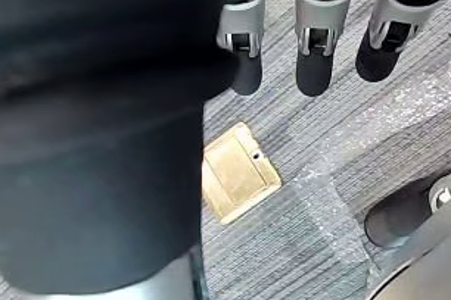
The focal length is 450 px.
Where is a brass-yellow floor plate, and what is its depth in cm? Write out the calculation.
Pixel: (239, 175)
Edges: (212, 142), (253, 205)
Size in the image = √((253 − 212)² + (205 − 142)²) = 75 px
True size ≈ 10.6 cm
Distance from the camera = focal length × true size / size in the image = 450 × 10.6 / 75 = 63.6 cm
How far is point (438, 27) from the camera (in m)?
0.542
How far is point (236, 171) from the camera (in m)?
0.615
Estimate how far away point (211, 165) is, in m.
0.626
